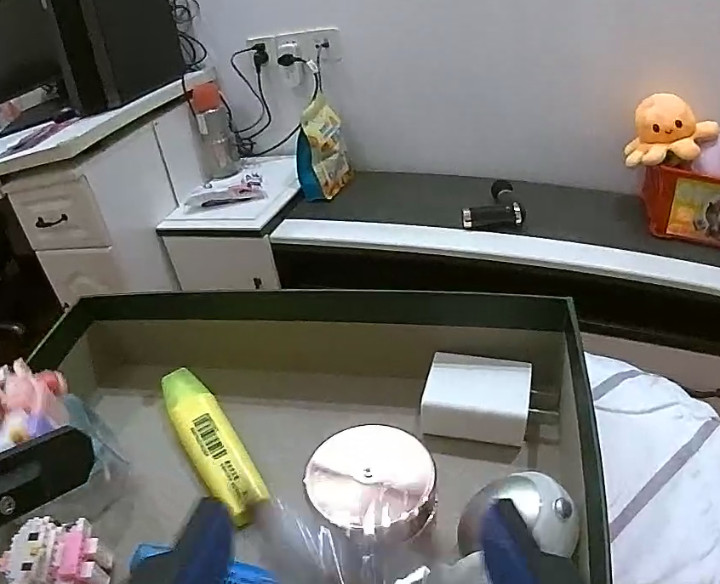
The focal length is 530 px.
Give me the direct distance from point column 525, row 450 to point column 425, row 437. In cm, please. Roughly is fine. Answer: ~5 centimeters
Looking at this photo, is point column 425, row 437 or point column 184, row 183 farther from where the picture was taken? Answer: Point column 184, row 183
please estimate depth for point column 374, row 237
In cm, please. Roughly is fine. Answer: ~104 centimeters
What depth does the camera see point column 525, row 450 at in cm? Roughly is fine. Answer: ~22 centimeters
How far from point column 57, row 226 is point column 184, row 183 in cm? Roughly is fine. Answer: ~34 centimeters
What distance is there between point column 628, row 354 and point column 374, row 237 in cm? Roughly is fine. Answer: ~56 centimeters
